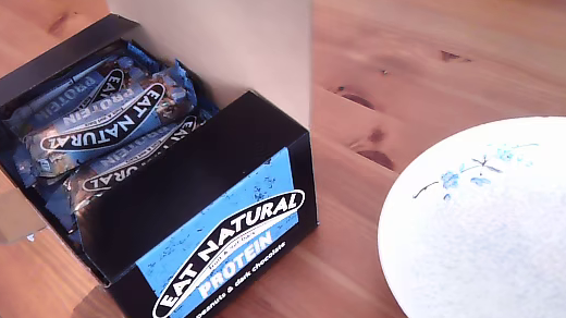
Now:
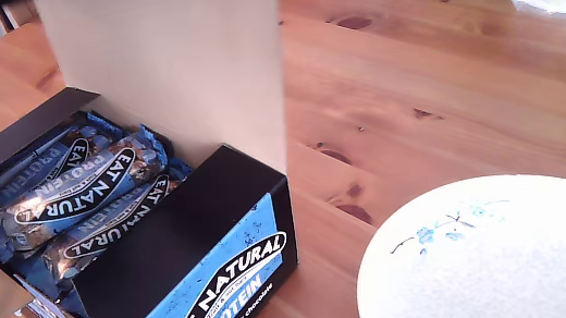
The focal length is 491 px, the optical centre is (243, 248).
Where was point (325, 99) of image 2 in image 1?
[348, 41]
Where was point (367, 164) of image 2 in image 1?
[390, 109]
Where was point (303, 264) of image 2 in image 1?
[321, 212]
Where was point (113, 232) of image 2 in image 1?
[132, 169]
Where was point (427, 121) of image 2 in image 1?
[454, 64]
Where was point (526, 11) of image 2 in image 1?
out of view
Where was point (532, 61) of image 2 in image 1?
out of view
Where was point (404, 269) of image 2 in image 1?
[426, 214]
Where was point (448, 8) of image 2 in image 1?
out of view
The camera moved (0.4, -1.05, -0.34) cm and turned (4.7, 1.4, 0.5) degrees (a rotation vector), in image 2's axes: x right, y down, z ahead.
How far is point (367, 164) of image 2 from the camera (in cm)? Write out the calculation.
Match in image 1: (390, 109)
Lens distortion: small
Without the rotation = (390, 109) rotated by (-4.7, -1.4, -0.5) degrees = (373, 151)
Parallax in y = 151 - 164 = -13 px
Pixels from centre = 151 - 248 = -97 px
Depth = (focal length × move down - pixels from centre × move ahead) / parallax = (491 × (-1.05) - (-97) × (-0.34)) / (-13) = (-515.55 - 32.98) / (-13) = -548.53 / (-13) = 42.2 cm
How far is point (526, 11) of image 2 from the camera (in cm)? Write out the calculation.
Match in image 1: out of view, so can't triangulate
Estimated depth ≈ 52.1 cm
